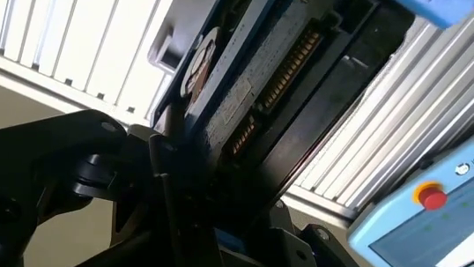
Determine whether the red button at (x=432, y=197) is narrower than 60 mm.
yes
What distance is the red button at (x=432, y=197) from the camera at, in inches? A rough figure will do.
17
